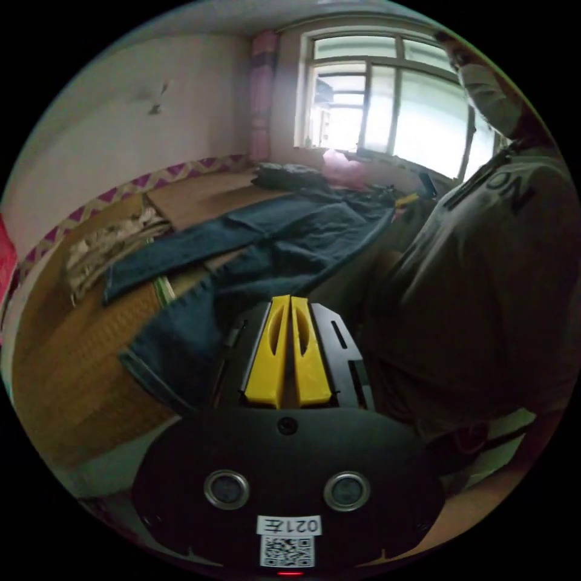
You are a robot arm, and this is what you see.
Pixel column 183, row 256 has a depth from the camera of 15.1 inches.
Of the pair pixel column 411, row 173 and pixel column 148, row 220, the one farther out is pixel column 411, row 173.
Comparing pixel column 261, row 175 and pixel column 159, row 291, the smaller distance from the camera belongs to pixel column 159, row 291.
